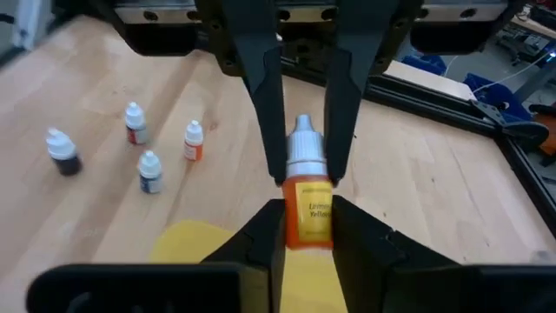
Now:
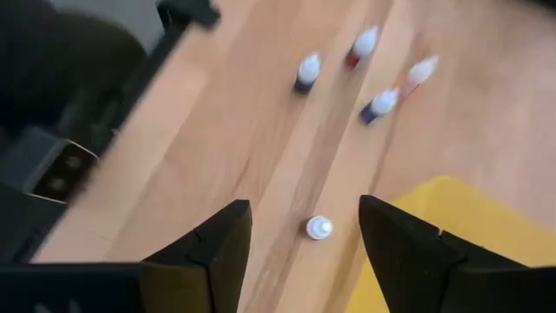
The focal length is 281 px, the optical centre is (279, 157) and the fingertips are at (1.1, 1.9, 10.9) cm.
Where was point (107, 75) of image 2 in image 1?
out of view
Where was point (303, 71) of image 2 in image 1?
[51, 148]
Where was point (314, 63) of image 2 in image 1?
[62, 137]
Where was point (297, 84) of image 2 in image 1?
[58, 163]
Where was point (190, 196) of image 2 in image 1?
out of view
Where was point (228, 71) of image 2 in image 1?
out of view
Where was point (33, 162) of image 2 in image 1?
out of view
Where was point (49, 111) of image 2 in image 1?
out of view
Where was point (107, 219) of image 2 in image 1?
out of view
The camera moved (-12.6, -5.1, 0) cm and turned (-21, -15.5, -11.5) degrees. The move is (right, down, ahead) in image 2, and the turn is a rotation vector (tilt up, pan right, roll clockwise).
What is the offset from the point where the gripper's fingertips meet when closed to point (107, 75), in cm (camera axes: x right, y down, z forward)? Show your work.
In image 1: out of view, so can't triangulate
Estimated depth: about 24.1 cm
Right of the camera: about -14.9 cm
Down from the camera: about -7.2 cm
From the fingertips = (right, down, depth) - fingertips = (-14.9, -7.2, 24.1) - (1.1, 1.9, 10.9) = (-16.0, -9.1, 13.2) cm
Would the fingertips close on that exact spot? no
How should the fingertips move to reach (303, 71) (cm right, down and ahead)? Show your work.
In image 1: (51, 148)
Lens distortion: small
Without the rotation = (51, 148) rotated by (21, 15.5, 11.5) degrees = (156, 12)
Shift in x = 156 - 303 = -147 px
Pixels from centre = 156 - 279 = -123 px
Depth = (focal length * move right - pixels from centre * move ahead) / shift = (281 * (-12.6) - (-123) * 0) / (-147) = (-3540.6 - 0) / (-147) = -3540.6 / (-147) = 24.1 cm
Right of the camera = (x - centre x) * depth / focal length = (303 - 279) * 24.1 / 281 = 2.1 cm
Down from the camera = (y - centre y) * depth / focal length = (71 - 157) * 24.1 / 281 = -7.4 cm
From the fingertips = (right, down, depth) - fingertips = (2.1, -7.4, 24.1) - (1.1, 1.9, 10.9) = (1.0, -9.3, 13.2) cm
Would the fingertips close on that exact spot? no
